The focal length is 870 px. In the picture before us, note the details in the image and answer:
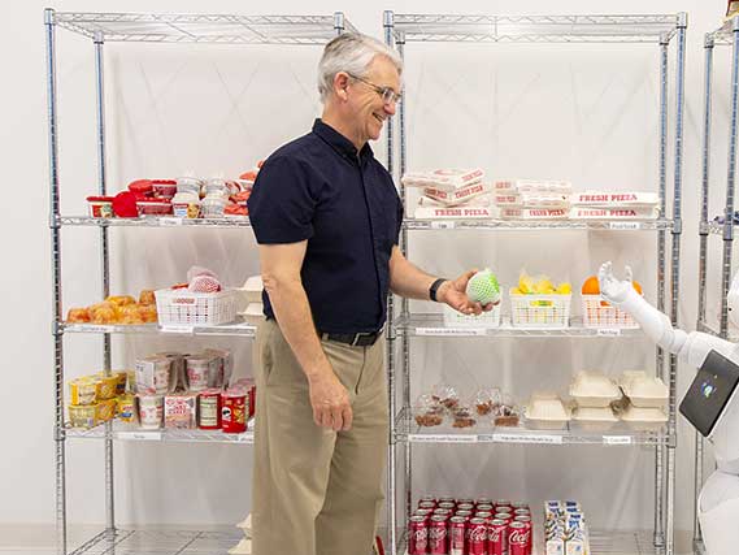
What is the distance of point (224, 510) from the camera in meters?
4.05

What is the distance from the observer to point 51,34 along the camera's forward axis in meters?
3.47

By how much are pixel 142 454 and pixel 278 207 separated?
6.54 ft

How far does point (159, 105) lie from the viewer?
3.95m

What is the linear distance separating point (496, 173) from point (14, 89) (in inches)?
82.0

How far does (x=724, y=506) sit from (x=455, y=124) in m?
2.03

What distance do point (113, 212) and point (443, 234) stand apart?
1.29 meters

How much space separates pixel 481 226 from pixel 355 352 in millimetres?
724

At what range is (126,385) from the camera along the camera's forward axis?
380cm

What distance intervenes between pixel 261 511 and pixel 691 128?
228 cm

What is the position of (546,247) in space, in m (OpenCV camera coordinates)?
(0.76, -0.13, 3.67)

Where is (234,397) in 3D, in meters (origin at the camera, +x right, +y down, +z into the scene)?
(-0.51, 0.46, 3.48)

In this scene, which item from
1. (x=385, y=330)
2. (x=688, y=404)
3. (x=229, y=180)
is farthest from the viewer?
(x=229, y=180)

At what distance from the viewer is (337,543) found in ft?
9.79

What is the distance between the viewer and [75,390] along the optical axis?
3605mm

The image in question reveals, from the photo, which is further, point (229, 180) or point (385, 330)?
point (229, 180)

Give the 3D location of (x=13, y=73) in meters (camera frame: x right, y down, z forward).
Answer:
(-1.48, -0.86, 4.03)

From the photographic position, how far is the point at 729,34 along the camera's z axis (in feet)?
10.3

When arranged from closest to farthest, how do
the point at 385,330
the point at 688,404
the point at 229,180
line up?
the point at 688,404, the point at 385,330, the point at 229,180

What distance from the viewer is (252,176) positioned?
11.6ft

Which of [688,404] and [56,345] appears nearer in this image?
[688,404]

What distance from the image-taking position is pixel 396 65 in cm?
272
